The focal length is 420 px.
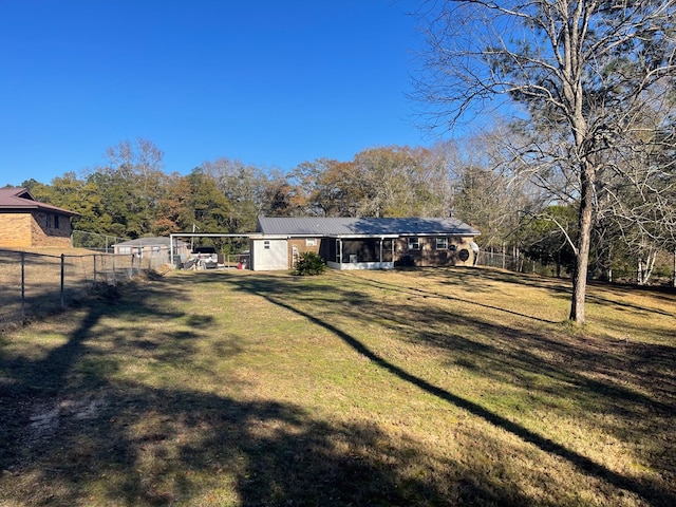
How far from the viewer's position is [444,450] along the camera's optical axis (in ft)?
12.8

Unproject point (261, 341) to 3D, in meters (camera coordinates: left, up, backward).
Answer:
(1.44, -1.66, -7.82)

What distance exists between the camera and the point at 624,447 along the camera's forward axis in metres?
4.20

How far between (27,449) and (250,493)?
6.31 ft

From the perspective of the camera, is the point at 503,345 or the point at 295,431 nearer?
the point at 295,431

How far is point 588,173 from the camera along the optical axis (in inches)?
370

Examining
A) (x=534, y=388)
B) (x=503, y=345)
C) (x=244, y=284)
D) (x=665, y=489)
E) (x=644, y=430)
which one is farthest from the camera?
(x=244, y=284)

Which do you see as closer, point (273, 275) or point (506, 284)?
point (506, 284)

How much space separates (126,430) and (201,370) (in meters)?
2.14

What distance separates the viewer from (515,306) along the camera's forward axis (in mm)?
13250

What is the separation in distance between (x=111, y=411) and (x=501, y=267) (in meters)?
30.5

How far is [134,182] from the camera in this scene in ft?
171

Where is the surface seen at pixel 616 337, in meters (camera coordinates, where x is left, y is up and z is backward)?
(-6.37, -1.92, -9.51)

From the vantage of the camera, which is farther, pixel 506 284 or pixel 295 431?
pixel 506 284

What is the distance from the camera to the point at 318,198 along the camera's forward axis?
49.5 m

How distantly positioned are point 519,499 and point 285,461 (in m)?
1.85

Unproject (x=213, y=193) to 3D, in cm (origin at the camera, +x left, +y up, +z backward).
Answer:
(1441, 693, -4822)

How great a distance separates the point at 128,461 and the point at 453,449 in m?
2.83

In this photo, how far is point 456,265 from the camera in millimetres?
30234

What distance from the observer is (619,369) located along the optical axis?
23.2 ft

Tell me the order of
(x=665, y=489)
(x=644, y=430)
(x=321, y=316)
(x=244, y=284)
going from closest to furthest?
(x=665, y=489), (x=644, y=430), (x=321, y=316), (x=244, y=284)

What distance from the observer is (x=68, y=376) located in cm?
527

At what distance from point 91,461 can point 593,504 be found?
3.87 metres
